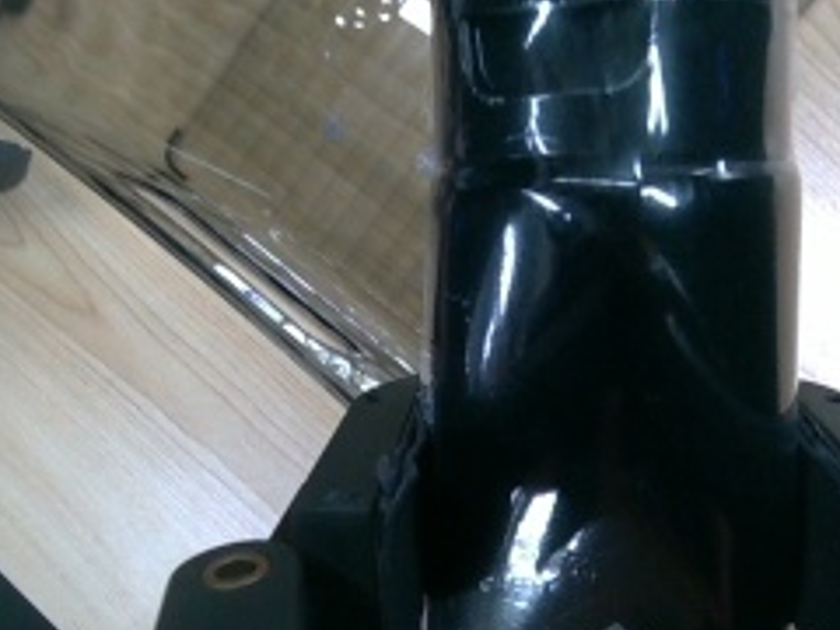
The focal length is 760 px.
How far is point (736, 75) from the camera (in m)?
0.069
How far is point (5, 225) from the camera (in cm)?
27.8
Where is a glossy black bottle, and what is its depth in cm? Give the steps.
Position in the image: (610, 540)
Edges: (432, 390), (792, 390)
Size in pixels = 792 - 432 = 360 px
True size ~ 3.7 cm
Distance from the camera = focal length * true size / size in pixels = 760 * 3.7 / 360 = 7.8 cm
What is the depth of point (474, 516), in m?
0.078
